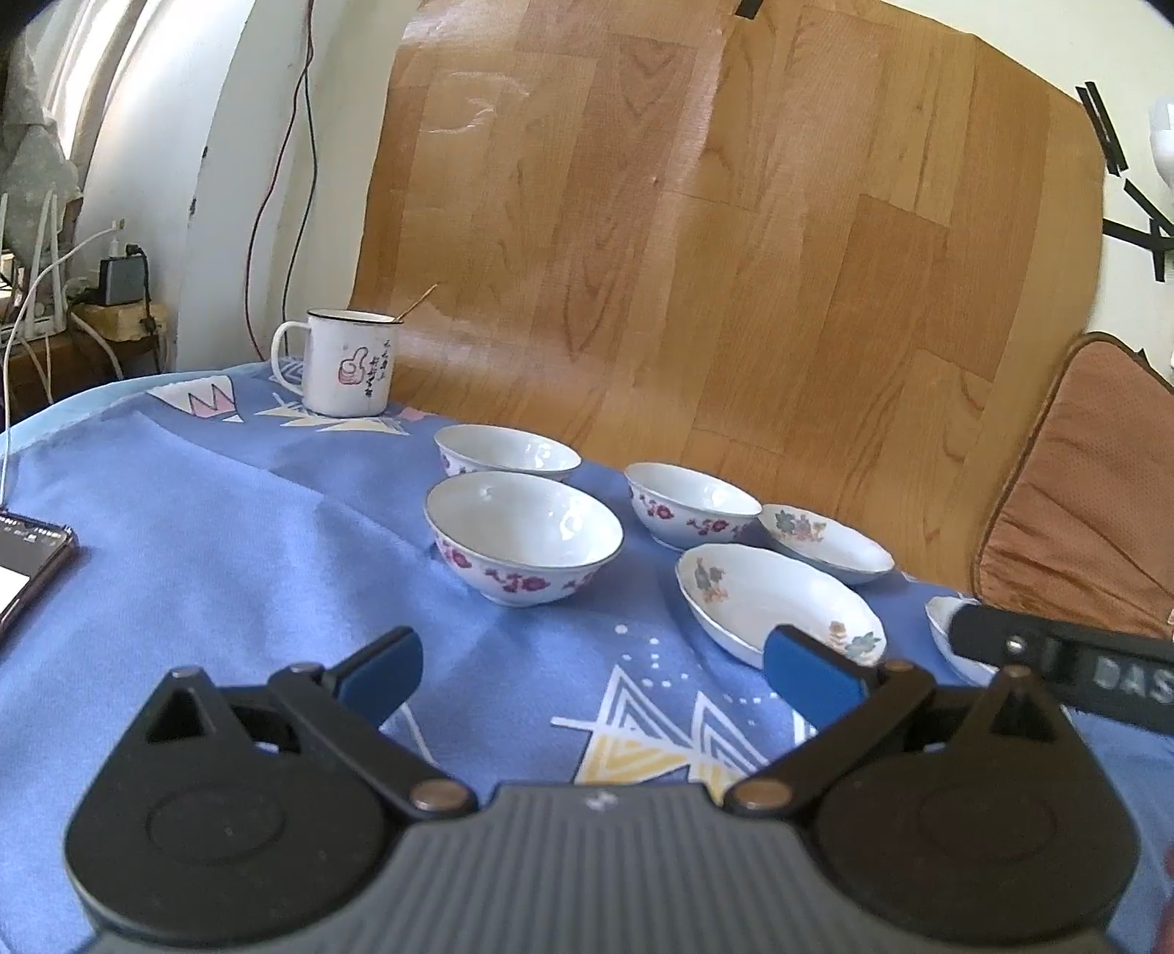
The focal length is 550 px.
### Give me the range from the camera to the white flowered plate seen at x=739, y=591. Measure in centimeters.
roughly 30 centimeters

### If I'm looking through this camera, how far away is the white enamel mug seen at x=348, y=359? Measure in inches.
roughly 16 inches

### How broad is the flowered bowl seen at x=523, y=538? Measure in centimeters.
roughly 8 centimeters

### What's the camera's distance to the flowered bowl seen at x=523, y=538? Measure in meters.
roughly 0.27 meters

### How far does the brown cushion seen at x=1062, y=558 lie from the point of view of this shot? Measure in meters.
roughly 0.41 meters

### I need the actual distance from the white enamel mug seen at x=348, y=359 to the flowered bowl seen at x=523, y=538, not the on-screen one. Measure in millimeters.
roughly 263 millimeters

